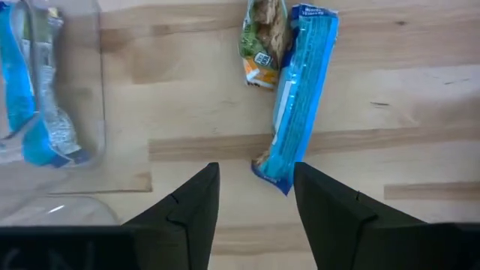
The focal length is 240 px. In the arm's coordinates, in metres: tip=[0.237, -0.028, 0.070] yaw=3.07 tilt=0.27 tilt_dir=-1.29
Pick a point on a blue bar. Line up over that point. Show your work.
Blue bar: at (300, 90)
Spot straight below the gripper: (263, 152)
Gap right in the picture ≈ 0.023 m
Gap up in the picture ≈ 0.043 m
Picture right, in the arm's axes = (cos(yaw), sin(yaw)) = (cos(3.07), sin(3.07)) = (-0.997, 0.072)
Picture up, in the arm's axes = (-sin(yaw), cos(yaw)) = (-0.072, -0.997)
Move = gap right * picture right + gap up * picture up = 0.023 * (-0.997, 0.072) + 0.043 * (-0.072, -0.997) = (-0.026, -0.041) m
Target = tip + move = (0.237, -0.028) + (-0.026, -0.041) = (0.211, -0.069) m
Length of the move = sqrt((-0.026)^2 + (-0.041)^2) = 0.049 m
Lined up already (within 0.02 m)? 0.049 >= 0.02, so no
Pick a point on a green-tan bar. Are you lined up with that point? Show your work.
Green-tan bar: at (262, 34)
Spot straight below the gripper: (263, 152)
Gap right in the picture ≈ -0.002 m
Gap up in the picture ≈ 0.079 m
Picture right, in the arm's axes = (cos(yaw), sin(yaw)) = (cos(3.07), sin(3.07)) = (-0.997, 0.072)
Picture up, in the arm's axes = (-sin(yaw), cos(yaw)) = (-0.072, -0.997)
Move = gap right * picture right + gap up * picture up = -0.002 * (-0.997, 0.072) + 0.079 * (-0.072, -0.997) = (-0.004, -0.079) m
Target = tip + move = (0.237, -0.028) + (-0.004, -0.079) = (0.233, -0.107) m
Length of the move = sqrt((-0.004)^2 + (-0.079)^2) = 0.079 m
Lined up (within 0.02 m)? 0.079 >= 0.02, so no
